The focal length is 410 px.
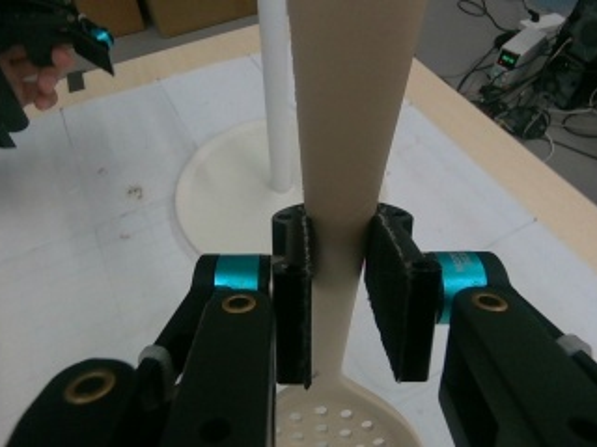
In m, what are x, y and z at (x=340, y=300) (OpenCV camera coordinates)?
(0.013, 0.023, 0.121)

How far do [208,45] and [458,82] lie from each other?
1.28m

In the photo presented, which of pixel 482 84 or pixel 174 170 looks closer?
pixel 174 170

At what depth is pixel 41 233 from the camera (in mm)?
383

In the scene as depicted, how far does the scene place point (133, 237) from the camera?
379 mm

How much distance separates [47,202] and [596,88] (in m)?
1.69

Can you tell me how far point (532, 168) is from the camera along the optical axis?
1.419 ft

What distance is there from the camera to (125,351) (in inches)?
12.42

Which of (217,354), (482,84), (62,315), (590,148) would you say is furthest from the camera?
(482,84)

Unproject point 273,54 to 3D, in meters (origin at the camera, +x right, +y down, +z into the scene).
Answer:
(-0.018, -0.120, 0.288)

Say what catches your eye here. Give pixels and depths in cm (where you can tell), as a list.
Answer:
- handle (347,140): 7.6 cm
- perforated bowl (340,421)

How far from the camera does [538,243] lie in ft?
1.22

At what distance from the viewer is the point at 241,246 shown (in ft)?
1.18

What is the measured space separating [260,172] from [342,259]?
0.32 meters

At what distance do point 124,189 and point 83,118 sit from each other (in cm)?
13.7

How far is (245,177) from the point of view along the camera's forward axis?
1.342 feet

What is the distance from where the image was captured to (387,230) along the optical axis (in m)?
0.09

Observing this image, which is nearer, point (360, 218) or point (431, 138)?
point (360, 218)
